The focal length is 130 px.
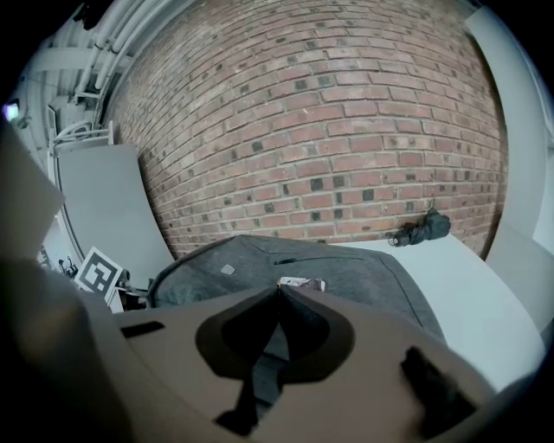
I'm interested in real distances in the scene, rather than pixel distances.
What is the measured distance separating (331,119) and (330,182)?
0.693 feet

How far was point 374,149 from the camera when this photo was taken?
1.122 feet

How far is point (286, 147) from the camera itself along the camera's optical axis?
41.0 centimetres

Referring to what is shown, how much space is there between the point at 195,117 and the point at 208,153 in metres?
0.191

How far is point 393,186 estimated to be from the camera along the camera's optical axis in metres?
0.369

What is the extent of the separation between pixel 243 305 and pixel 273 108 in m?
0.526

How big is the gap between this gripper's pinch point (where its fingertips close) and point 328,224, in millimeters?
425

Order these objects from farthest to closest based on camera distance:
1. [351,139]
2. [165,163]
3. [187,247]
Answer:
[187,247]
[165,163]
[351,139]

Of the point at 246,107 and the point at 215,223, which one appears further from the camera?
the point at 215,223

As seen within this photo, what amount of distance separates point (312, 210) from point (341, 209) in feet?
0.355

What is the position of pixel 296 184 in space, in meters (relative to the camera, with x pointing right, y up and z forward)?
(0.056, 0.133, 0.454)

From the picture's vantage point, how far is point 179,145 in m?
0.492

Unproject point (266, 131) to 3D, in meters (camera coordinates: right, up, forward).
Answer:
(-0.050, 0.317, 0.401)

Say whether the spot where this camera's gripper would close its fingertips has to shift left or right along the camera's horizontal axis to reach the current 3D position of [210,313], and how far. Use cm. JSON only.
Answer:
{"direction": "left", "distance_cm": 3.0}

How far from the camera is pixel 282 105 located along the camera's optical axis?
0.354 metres

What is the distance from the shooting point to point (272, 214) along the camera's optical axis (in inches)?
20.59

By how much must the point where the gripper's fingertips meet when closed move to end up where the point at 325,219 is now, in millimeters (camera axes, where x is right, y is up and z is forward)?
(175, 63, 373)

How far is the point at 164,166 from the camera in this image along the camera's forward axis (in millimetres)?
560

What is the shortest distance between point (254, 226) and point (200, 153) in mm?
408

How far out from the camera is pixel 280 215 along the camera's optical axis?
0.518m

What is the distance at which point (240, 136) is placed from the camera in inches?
16.78

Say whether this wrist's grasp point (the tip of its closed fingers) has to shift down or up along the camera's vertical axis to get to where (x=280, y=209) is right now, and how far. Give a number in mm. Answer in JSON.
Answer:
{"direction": "up", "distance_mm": 100}

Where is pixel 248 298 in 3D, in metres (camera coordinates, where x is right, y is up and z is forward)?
(-0.021, -0.050, 0.078)

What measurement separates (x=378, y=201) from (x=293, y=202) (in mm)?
312

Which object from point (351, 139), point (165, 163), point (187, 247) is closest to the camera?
point (351, 139)

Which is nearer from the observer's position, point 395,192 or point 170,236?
point 395,192

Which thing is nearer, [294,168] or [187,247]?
[294,168]
